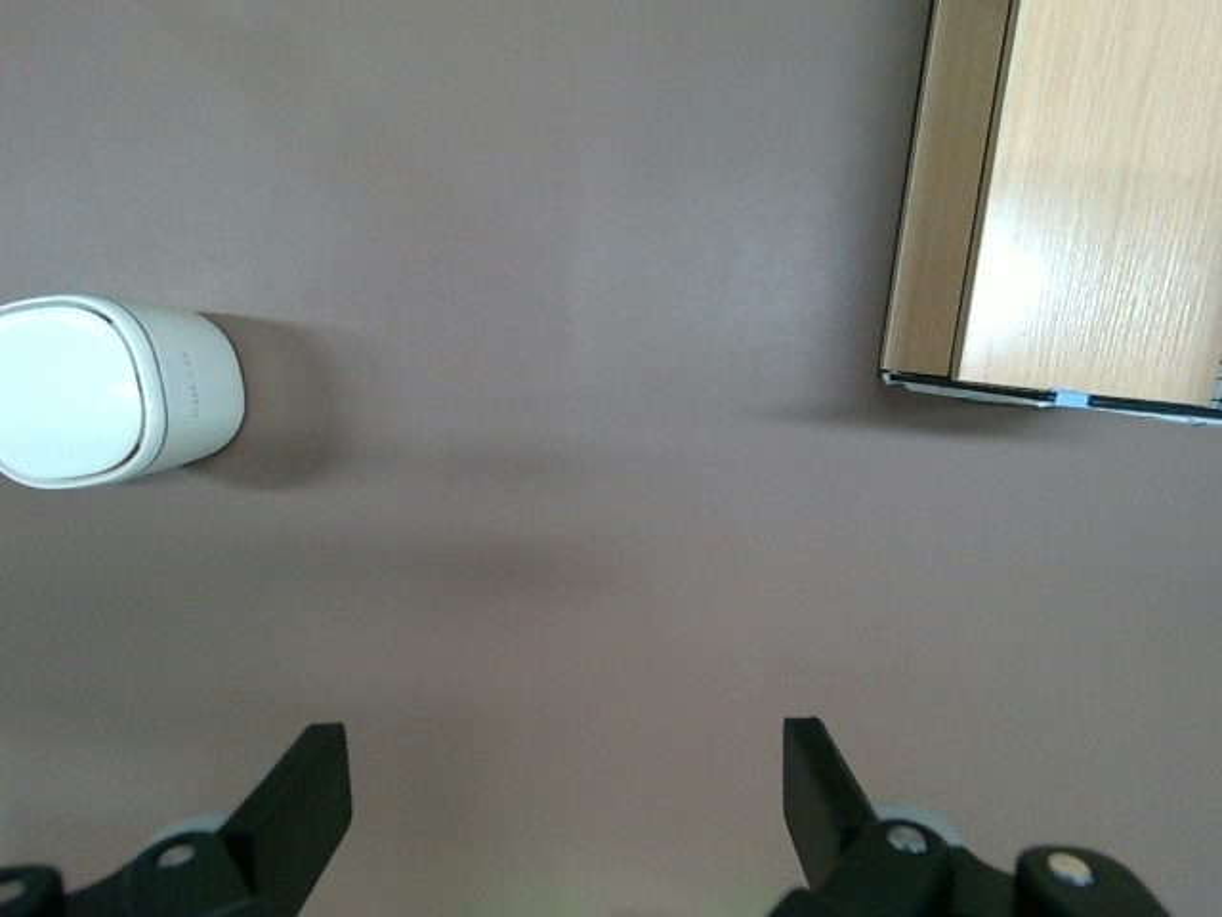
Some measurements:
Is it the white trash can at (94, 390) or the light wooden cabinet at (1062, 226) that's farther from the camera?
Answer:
The white trash can.
